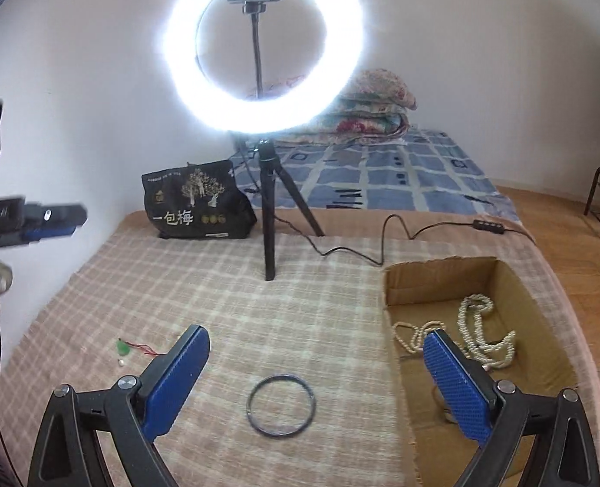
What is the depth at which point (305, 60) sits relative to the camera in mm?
1230

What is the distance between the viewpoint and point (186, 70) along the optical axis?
11.42 inches

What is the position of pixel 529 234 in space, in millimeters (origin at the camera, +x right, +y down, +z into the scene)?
(470, -23, 398)

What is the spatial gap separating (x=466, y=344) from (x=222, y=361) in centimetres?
28.1

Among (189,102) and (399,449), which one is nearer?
(399,449)

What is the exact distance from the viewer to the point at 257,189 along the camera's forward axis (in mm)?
719

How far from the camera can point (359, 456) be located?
17.6 centimetres

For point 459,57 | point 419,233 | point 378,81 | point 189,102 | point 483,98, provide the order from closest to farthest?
point 189,102
point 419,233
point 378,81
point 459,57
point 483,98

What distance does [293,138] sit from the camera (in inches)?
42.17

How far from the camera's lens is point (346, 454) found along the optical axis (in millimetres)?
179

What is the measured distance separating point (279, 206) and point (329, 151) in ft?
1.515

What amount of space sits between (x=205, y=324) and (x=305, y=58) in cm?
144.9

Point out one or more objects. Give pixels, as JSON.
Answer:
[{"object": "thin dark ring bangle", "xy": [280, 406]}]

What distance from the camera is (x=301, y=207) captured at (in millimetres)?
439

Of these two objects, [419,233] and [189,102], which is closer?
[189,102]

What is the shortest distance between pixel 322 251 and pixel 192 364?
35.6cm

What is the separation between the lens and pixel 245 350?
11.53 inches

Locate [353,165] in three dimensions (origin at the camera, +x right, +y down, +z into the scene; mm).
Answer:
(172, -255, 829)
